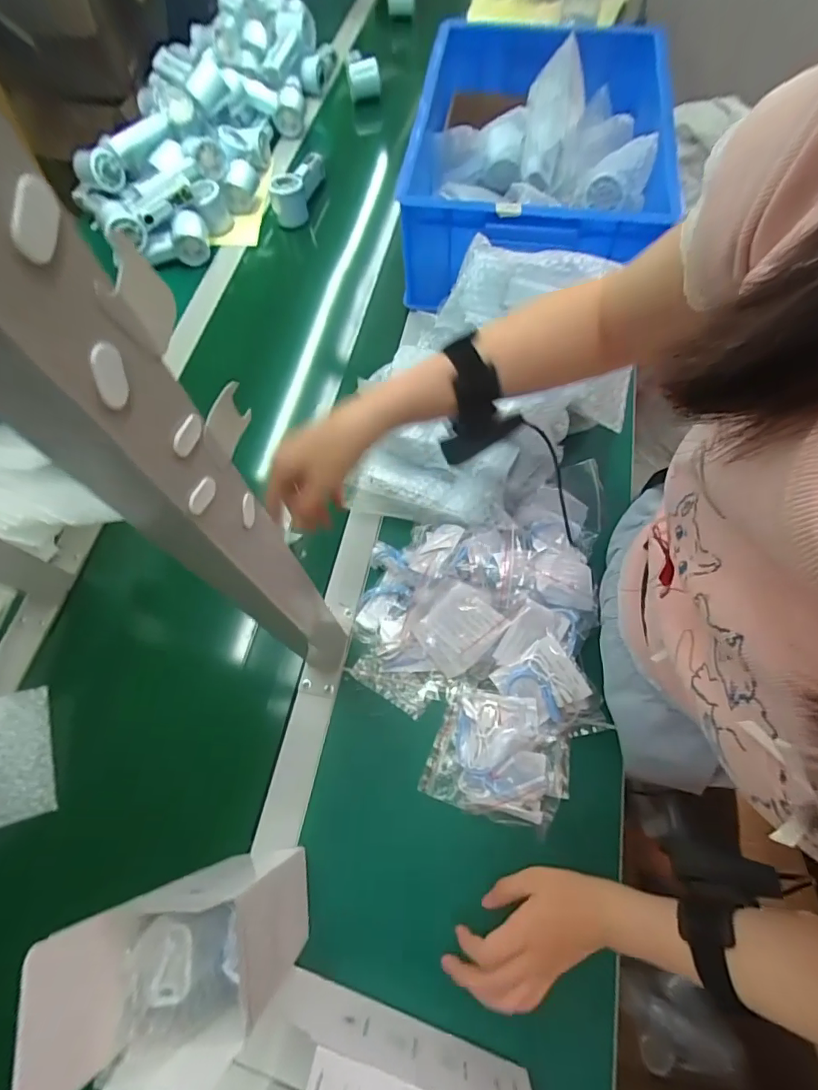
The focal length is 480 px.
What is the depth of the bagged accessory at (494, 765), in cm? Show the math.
Endpoints: (427, 759), (567, 797)
Physical size ≈ 14.3 cm
Apparent size = √((567 − 427)² + (797 − 759)²) = 145 px
Distance = focal length × physical size ÷ apparent size = 480 × 14.3 ÷ 145 = 47.3 cm
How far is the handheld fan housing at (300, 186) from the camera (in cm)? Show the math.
Endpoints: (315, 152), (284, 229)
Physical size ≈ 13.9 cm
Apparent size = √((315 − 284)² + (229 − 152)²) = 83 px
Distance = focal length × physical size ÷ apparent size = 480 × 13.9 ÷ 83 = 80.4 cm
